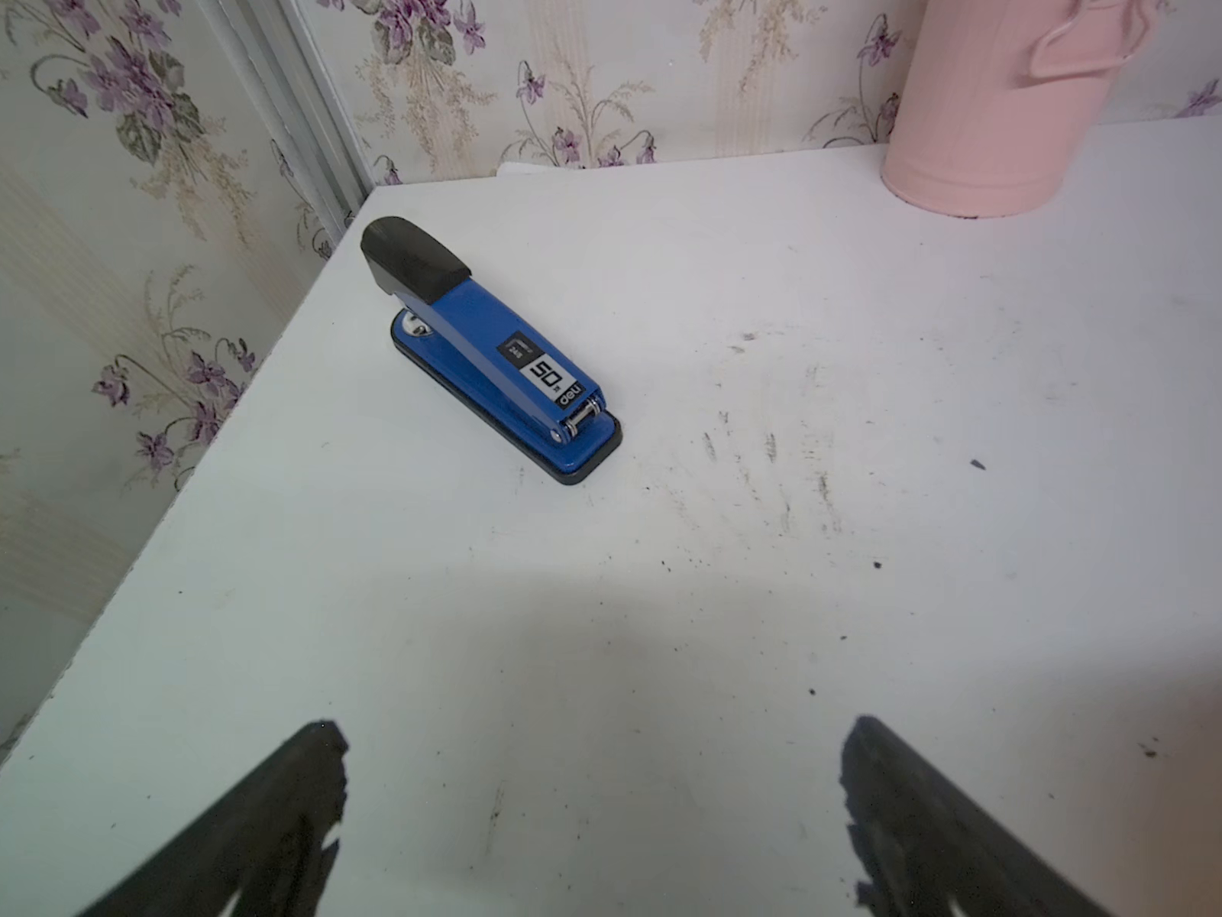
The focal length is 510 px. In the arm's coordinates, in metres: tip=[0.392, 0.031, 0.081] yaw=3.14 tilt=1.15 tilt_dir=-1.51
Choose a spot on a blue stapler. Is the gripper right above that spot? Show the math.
Blue stapler: at (495, 348)
Going straight down, the gripper lands at: (627, 800)
Gap right in the image ≈ -0.044 m
Gap up in the image ≈ 0.144 m
Image right, in the arm's axes = (cos(yaw), sin(yaw)) = (cos(3.14), sin(3.14)) = (-1.000, 0.002)
Image up, in the arm's axes = (-sin(yaw), cos(yaw)) = (-0.002, -1.000)
Move = gap right × image right + gap up × image up = -0.044 × (-1.000, 0.002) + 0.144 × (-0.002, -1.000) = (0.044, -0.144) m
Target = tip + move = (0.392, 0.031) + (0.044, -0.144) = (0.436, -0.113) m
Length of the move = √(0.044² + (-0.144)²) = 0.151 m
Lined up (within 0.02 m)? 0.151 ≥ 0.02, so no
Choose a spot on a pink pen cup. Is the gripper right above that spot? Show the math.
Pink pen cup: at (994, 118)
Going straight down, the gripper lands at: (627, 800)
Gap right in the image ≈ 0.192 m
Gap up in the image ≈ 0.248 m
Image right, in the arm's axes = (cos(yaw), sin(yaw)) = (cos(3.14), sin(3.14)) = (-1.000, 0.002)
Image up, in the arm's axes = (-sin(yaw), cos(yaw)) = (-0.002, -1.000)
Move = gap right × image right + gap up × image up = 0.192 × (-1.000, 0.002) + 0.248 × (-0.002, -1.000) = (-0.192, -0.248) m
Target = tip + move = (0.392, 0.031) + (-0.192, -0.248) = (0.200, -0.217) m
Length of the move = √((-0.192)² + (-0.248)²) = 0.314 m
Lined up (within 0.02 m)? 0.314 ≥ 0.02, so no
